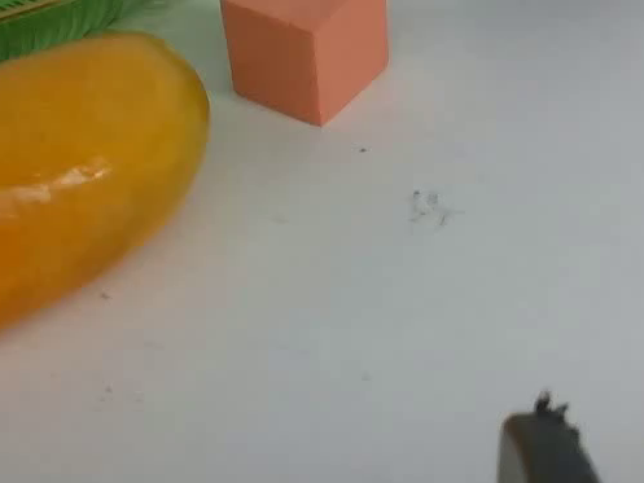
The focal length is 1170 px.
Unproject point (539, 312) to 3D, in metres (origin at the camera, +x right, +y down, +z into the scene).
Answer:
(0.052, 0.017, 0.291)

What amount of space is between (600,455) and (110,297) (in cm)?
12.8

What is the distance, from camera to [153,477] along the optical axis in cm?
26.6

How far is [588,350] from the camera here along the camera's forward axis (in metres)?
0.282

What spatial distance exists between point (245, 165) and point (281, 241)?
3.5cm

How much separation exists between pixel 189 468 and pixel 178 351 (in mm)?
36

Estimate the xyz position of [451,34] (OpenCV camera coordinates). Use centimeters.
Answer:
(4.1, -6.6, 37.6)

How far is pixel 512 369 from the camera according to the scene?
0.917 feet

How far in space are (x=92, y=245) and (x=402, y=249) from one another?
0.267ft

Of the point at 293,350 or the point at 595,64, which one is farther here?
the point at 595,64

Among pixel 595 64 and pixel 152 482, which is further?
pixel 595 64

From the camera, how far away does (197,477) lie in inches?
10.44

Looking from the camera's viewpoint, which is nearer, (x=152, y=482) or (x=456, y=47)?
(x=152, y=482)

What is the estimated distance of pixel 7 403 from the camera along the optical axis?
0.936 feet

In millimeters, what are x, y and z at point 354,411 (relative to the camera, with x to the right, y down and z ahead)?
(7, 39, 275)

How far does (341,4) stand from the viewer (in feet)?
1.095

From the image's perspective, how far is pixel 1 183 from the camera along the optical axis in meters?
0.269

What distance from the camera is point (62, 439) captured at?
27.6 cm

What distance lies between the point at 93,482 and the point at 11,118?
89mm

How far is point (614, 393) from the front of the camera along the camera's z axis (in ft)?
0.894

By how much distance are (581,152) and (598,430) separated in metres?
0.093
